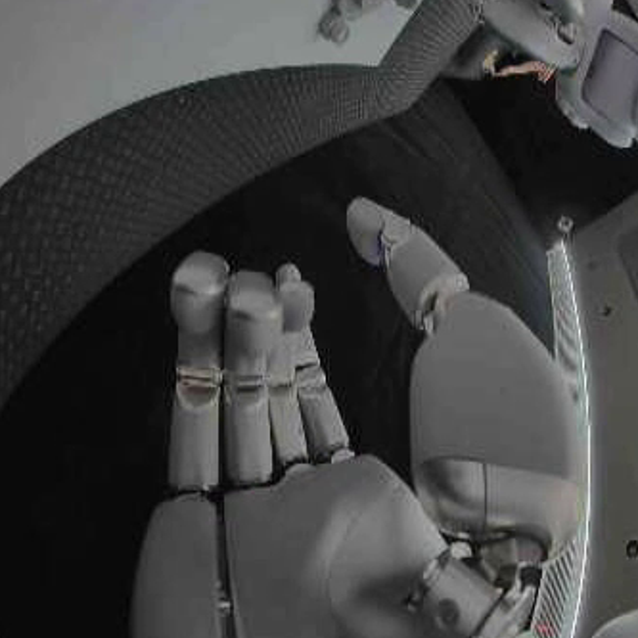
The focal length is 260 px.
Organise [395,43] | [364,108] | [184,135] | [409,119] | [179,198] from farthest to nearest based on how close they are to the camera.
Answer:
1. [409,119]
2. [364,108]
3. [395,43]
4. [179,198]
5. [184,135]

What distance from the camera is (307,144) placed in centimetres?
33.4

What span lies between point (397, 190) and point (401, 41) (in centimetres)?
72.4

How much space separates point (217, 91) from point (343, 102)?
226 mm

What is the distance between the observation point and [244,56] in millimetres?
135

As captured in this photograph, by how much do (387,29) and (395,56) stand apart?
87 mm

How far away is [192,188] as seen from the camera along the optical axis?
0.21m

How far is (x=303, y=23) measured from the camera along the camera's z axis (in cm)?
14.3

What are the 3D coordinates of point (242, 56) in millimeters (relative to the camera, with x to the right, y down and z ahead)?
(-56, -138, 134)

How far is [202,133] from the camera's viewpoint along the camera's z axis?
0.17 metres

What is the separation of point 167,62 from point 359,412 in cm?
63.7

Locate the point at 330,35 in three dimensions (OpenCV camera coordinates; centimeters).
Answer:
(0.3, -17.7, 15.4)

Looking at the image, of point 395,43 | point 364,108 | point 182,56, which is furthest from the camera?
point 364,108

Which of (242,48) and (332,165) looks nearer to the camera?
(242,48)

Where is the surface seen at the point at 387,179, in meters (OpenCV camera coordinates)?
(0.265, -0.445, 0.935)

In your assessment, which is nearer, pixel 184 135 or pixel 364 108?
pixel 184 135

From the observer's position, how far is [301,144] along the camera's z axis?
32.1 cm

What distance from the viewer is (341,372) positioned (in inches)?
25.16

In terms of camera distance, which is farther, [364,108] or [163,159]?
[364,108]

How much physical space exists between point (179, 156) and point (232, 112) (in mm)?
51

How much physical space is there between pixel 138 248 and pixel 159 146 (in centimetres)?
8.2

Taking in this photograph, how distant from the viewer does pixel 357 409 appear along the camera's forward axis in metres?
0.63

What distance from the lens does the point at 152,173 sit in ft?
0.51
